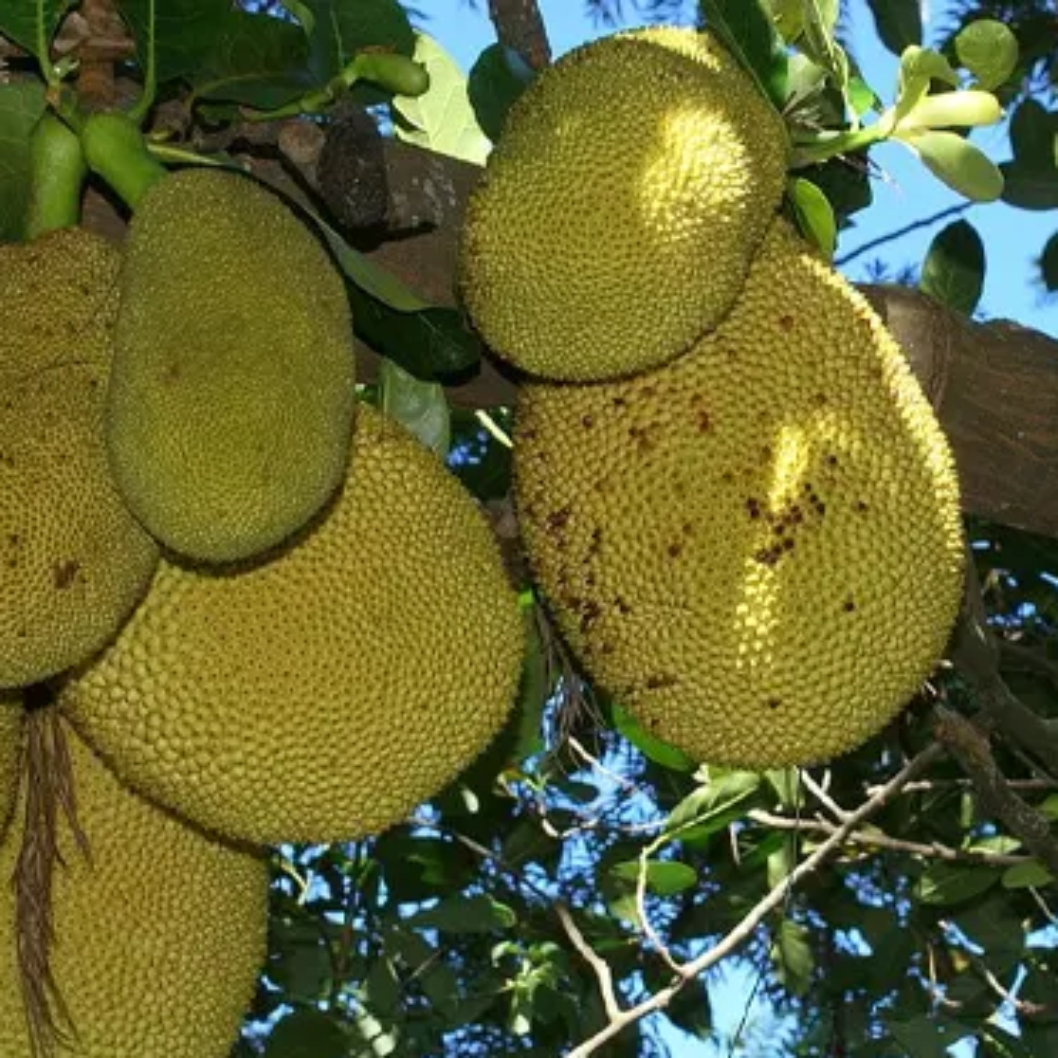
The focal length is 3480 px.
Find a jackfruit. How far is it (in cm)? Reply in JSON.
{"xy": [749, 524], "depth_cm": 212.8}
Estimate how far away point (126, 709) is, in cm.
204.1
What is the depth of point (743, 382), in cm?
217.7
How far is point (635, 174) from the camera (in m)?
2.064
